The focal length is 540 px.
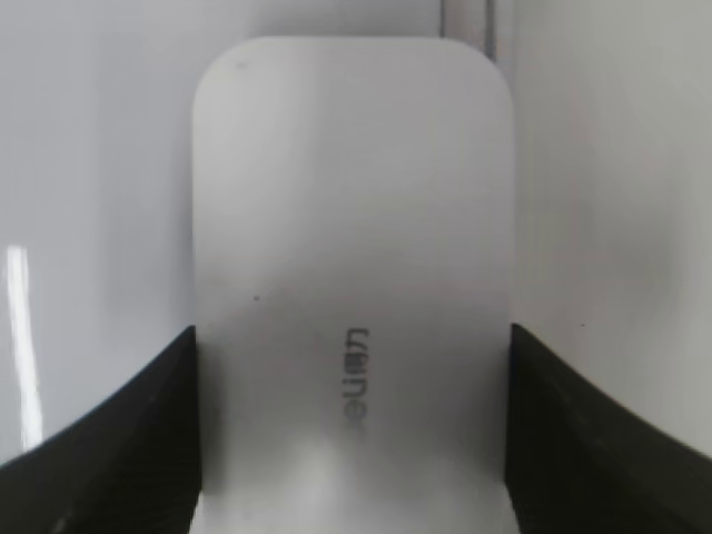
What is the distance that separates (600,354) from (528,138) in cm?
6.4

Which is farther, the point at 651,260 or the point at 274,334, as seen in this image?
the point at 651,260

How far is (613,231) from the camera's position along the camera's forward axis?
0.15 metres

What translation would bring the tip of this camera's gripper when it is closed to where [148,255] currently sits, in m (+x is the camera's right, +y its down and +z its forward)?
(-0.056, -0.023, 0.029)

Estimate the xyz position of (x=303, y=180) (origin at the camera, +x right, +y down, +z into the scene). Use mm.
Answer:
(-10, -12, 99)

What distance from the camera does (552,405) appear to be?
86 millimetres

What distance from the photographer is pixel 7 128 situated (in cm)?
14.8

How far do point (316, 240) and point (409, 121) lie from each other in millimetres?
28

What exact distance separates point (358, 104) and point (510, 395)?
0.201 feet

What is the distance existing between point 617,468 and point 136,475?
63 millimetres

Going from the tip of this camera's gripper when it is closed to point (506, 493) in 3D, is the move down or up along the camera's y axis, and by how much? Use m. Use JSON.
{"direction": "down", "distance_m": 0.022}

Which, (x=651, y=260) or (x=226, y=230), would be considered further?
(x=651, y=260)

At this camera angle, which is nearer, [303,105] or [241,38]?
[303,105]

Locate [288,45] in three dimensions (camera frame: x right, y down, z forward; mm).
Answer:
(-12, -36, 98)

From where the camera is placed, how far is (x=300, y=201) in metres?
0.10

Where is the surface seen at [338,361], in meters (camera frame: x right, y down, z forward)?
(-0.004, 0.021, 0.102)

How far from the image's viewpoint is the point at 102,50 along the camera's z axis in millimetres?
145

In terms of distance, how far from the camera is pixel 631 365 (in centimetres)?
15.5

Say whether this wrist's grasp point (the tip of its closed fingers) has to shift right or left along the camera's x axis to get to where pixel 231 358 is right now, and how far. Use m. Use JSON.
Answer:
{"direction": "left", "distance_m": 0.022}

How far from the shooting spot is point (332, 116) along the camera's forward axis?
0.324 feet

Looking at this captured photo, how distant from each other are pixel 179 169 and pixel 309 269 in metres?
0.07

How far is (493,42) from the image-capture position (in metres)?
0.15

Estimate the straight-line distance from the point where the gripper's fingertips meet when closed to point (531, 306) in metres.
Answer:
0.06

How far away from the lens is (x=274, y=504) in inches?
4.08

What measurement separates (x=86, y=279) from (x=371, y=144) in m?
0.10
